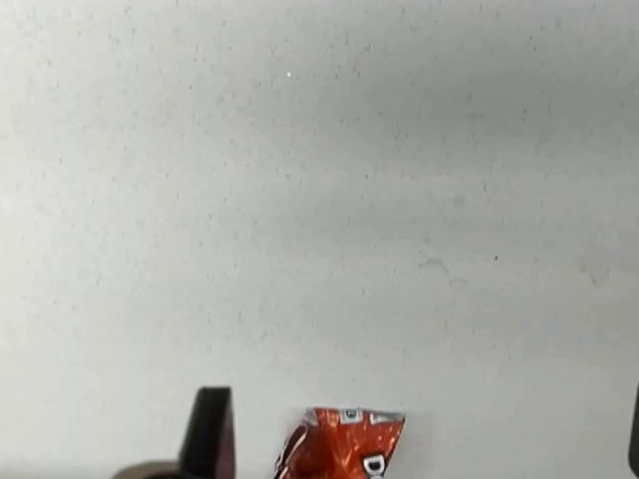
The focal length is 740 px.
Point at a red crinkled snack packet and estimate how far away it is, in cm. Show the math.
Location: (336, 458)
Opposite edges: (278, 457), (388, 462)
Span in pixels = sqrt((388 - 278)^2 + (462 - 457)^2) = 110 px
Real span ≈ 10.8 cm
Distance from the camera = focal length * real span / span in pixels = 740 * 10.8 / 110 = 72.7 cm
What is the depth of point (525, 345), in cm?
70.6
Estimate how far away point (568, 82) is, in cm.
57.1
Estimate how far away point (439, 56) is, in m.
0.563
